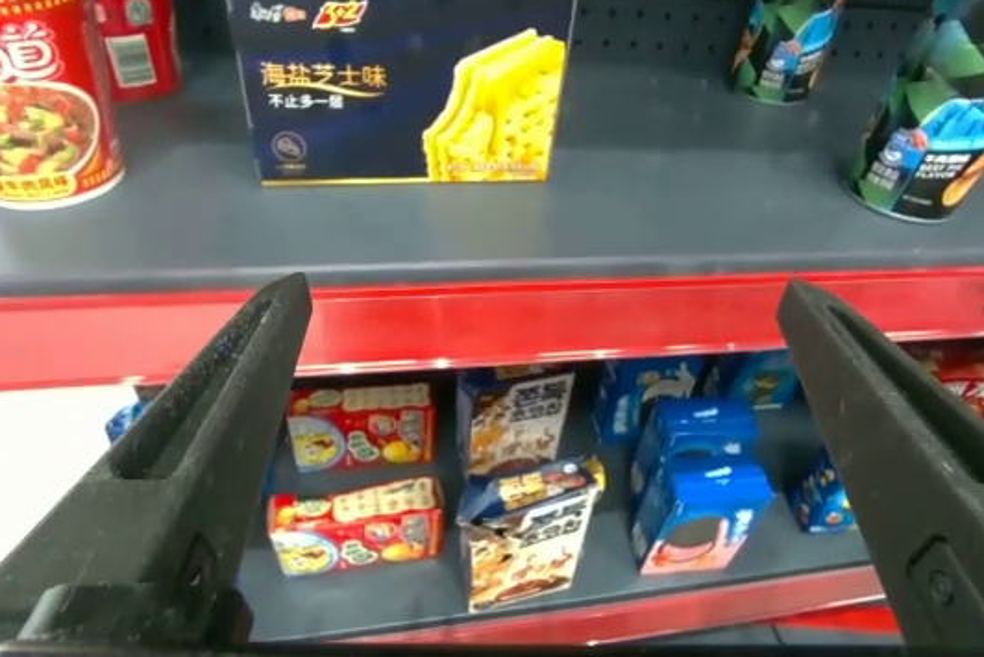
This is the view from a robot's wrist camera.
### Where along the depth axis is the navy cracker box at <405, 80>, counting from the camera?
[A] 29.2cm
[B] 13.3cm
A

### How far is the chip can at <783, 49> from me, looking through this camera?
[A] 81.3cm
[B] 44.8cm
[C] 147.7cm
B

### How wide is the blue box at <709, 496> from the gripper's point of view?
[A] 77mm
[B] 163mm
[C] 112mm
C

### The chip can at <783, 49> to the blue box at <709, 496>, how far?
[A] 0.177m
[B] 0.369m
B

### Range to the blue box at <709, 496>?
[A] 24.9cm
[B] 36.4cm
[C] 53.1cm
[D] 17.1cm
C

